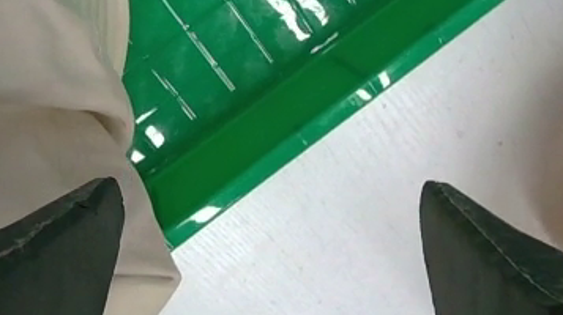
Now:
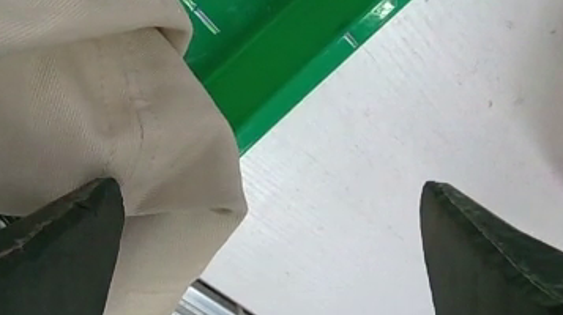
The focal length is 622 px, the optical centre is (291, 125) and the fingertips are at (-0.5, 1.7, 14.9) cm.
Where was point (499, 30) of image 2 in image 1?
[449, 138]
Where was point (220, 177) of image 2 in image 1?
[156, 253]
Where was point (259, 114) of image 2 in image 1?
[223, 192]
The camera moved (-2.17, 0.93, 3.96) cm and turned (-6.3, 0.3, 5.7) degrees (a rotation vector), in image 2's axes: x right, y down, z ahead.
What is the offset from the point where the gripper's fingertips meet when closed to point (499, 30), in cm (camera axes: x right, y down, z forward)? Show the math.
In image 1: (449, 138)
Lens distortion: small
With the camera's turn undone = (449, 138) rotated by (6.3, -0.3, -5.7) degrees = (443, 54)
Shift in x = 443 - 499 = -56 px
Pixels from centre = 443 - 291 = 152 px
Depth = (focal length × move right - pixels from centre × move ahead) / shift = (622 × (-2.17) - 152 × 3.96) / (-56) = (-1349.74 - 601.92) / (-56) = -1951.66 / (-56) = 34.9 cm
Right of the camera = (x - centre x) × depth / focal length = (499 - 291) × 34.9 / 622 = 11.7 cm
Down from the camera = (y - centre y) × depth / focal length = (30 - 125) × 34.9 / 622 = -5.3 cm
Offset = (right, down, depth) - fingertips = (11.7, -5.3, 34.9) - (-0.5, 1.7, 14.9) = (12.2, -7.0, 20.0) cm
Between the fingers? no
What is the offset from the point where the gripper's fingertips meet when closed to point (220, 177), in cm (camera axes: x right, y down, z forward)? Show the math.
In image 1: (156, 253)
Lens distortion: small
With the camera's turn undone = (156, 253) rotated by (6.3, -0.3, -5.7) degrees = (165, 196)
Shift in x = 165 - 220 = -55 px
Pixels from centre = 165 - 291 = -126 px
Depth = (focal length × move right - pixels from centre × move ahead) / shift = (622 × (-2.17) - (-126) × 3.96) / (-55) = (-1349.74 - (-498.96)) / (-55) = -850.78 / (-55) = 15.5 cm
Right of the camera = (x - centre x) × depth / focal length = (220 - 291) × 15.5 / 622 = -1.8 cm
Down from the camera = (y - centre y) × depth / focal length = (177 - 125) × 15.5 / 622 = 1.3 cm
Offset = (right, down, depth) - fingertips = (-1.8, 1.3, 15.5) - (-0.5, 1.7, 14.9) = (-1.3, -0.4, 0.6) cm
Between the fingers? maybe
